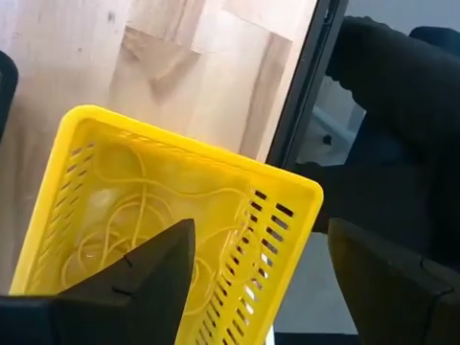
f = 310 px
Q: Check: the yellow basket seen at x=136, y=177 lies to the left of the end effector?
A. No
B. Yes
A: B
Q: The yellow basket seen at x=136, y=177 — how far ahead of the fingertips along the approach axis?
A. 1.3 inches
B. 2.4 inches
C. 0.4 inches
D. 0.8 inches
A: B
